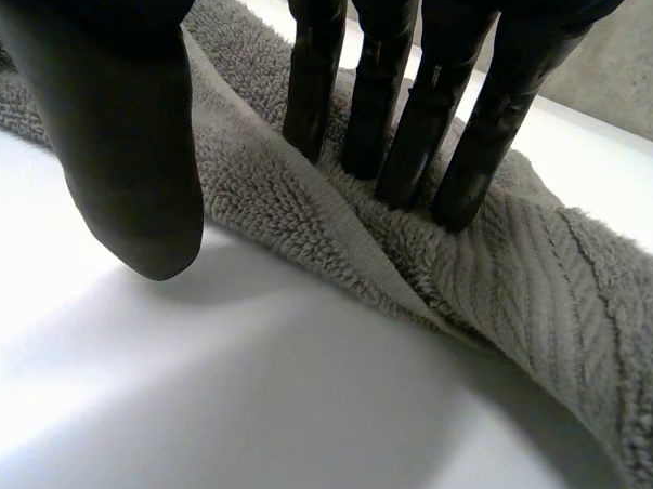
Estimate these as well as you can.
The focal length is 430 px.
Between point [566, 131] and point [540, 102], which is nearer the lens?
Point [566, 131]
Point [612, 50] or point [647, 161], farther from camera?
Point [612, 50]
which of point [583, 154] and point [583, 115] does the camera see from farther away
Point [583, 115]
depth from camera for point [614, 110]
Approximately 0.586 m
